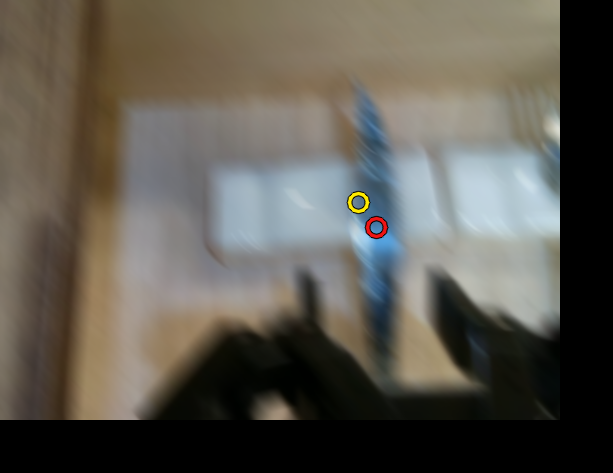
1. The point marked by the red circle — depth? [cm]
23.6
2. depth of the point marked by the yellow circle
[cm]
24.1
